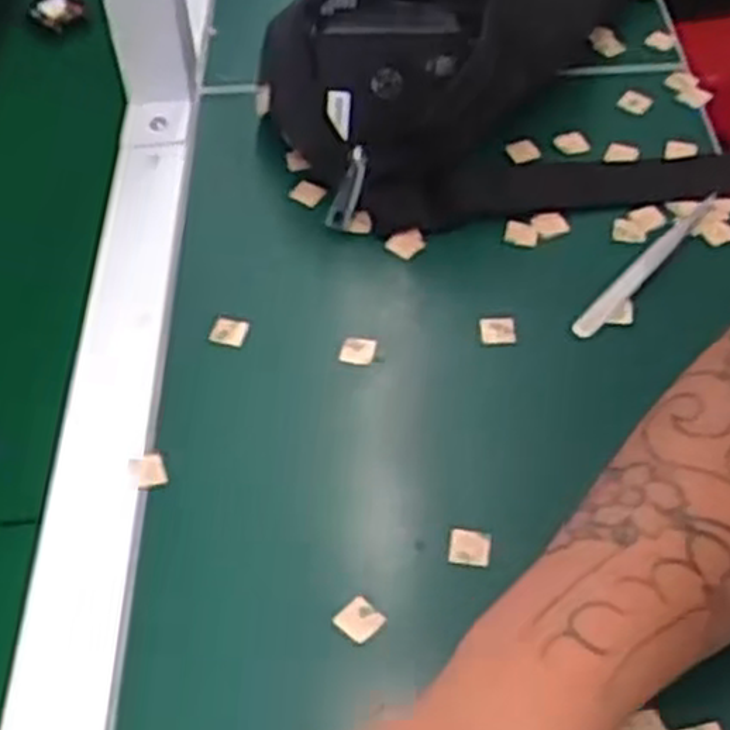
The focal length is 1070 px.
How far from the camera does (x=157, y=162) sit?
2.027 feet

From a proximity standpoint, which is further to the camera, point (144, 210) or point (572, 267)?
point (144, 210)

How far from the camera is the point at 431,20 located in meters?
0.563

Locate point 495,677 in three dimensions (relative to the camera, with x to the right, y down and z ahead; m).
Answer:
(0.041, 0.098, 0.342)

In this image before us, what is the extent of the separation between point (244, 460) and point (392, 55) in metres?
0.222

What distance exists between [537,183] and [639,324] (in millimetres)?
107

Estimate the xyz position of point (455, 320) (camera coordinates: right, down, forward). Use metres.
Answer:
(0.045, -0.022, 0.532)

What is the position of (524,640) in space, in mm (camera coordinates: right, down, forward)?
(51, 89, 351)

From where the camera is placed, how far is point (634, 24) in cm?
70.5

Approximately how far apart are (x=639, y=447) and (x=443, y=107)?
0.762ft

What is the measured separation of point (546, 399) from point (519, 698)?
8.22 inches

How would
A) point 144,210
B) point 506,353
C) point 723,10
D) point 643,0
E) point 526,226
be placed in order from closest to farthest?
point 506,353 → point 526,226 → point 144,210 → point 643,0 → point 723,10

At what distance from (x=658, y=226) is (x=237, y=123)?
0.262m

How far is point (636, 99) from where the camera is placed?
0.648 meters

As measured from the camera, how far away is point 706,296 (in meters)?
0.541

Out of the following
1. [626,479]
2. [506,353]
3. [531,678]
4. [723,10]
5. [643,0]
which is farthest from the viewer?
[723,10]

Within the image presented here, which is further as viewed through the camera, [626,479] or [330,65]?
[330,65]

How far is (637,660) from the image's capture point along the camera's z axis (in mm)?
349

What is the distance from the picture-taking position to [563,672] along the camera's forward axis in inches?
13.34

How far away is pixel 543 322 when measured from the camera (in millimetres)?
531

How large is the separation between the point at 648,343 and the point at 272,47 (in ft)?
0.859

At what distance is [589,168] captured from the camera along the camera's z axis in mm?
604

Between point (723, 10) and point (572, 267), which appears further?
point (723, 10)
